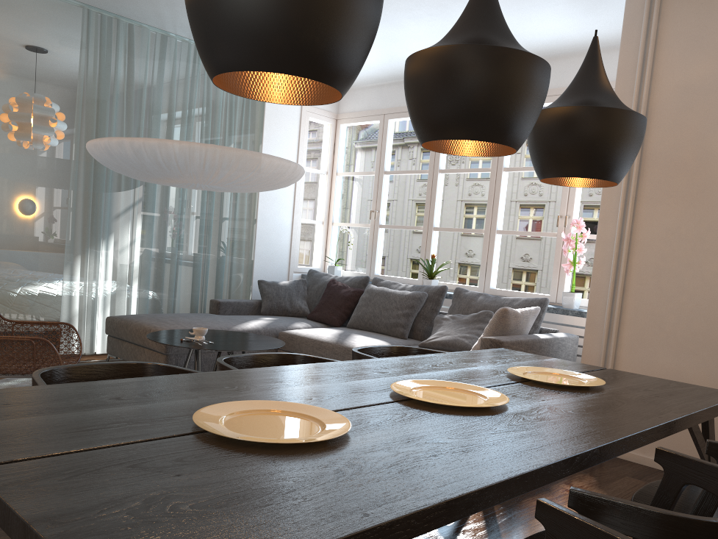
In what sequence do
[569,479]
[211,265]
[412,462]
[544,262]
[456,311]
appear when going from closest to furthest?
[412,462] → [569,479] → [456,311] → [211,265] → [544,262]

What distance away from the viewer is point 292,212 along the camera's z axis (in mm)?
6750

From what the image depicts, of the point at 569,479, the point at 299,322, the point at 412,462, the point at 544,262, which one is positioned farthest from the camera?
the point at 544,262

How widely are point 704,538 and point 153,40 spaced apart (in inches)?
218

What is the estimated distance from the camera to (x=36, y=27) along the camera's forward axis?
4.91 m

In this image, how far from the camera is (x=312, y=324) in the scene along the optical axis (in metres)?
5.64

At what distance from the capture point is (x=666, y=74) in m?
3.79

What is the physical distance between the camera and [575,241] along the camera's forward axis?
15.8 ft

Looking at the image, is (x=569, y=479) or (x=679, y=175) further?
(x=679, y=175)

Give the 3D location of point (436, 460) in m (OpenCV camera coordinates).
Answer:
(0.16, 0.39, 1.30)

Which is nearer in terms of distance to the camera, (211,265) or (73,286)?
(73,286)

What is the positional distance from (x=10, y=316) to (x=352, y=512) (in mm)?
4685

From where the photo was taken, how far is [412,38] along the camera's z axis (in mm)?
5249

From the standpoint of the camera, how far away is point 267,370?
2098mm

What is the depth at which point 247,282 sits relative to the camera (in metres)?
6.41

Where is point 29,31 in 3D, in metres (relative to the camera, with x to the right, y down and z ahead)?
(-2.39, -1.72, 4.88)

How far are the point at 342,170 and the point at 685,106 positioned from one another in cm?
4098

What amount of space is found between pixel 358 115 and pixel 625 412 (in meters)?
5.37

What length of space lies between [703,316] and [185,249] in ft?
13.8

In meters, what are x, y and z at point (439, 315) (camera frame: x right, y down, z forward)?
(0.62, 0.36, 5.03)

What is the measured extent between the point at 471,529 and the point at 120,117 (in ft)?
14.3

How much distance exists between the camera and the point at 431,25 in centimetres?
492

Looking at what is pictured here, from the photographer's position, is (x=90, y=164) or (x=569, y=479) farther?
(x=90, y=164)
